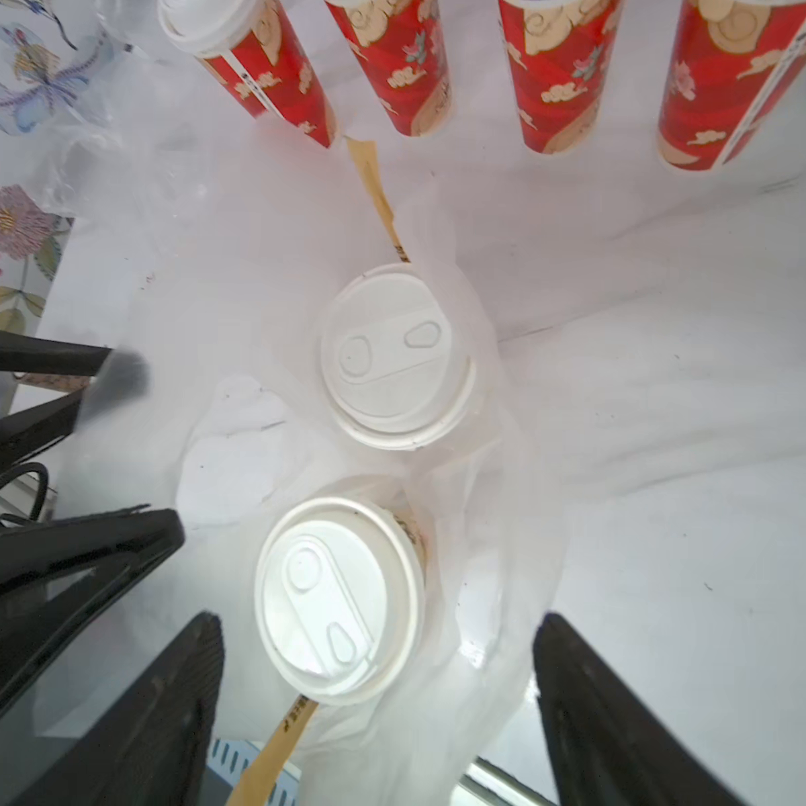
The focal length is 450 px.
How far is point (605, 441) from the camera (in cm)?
33.9
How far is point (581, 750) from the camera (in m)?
0.077
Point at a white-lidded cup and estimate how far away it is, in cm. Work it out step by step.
Pixel: (397, 365)
Edges: (328, 400), (451, 326)
Size in pixels = sqrt((451 - 328)**2 + (400 - 326)**2) = 144 px
Physical size ~ 6.9 cm
Distance = focal length * physical size / size in pixels = 450 * 6.9 / 144 = 21.6 cm
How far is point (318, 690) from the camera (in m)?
0.194
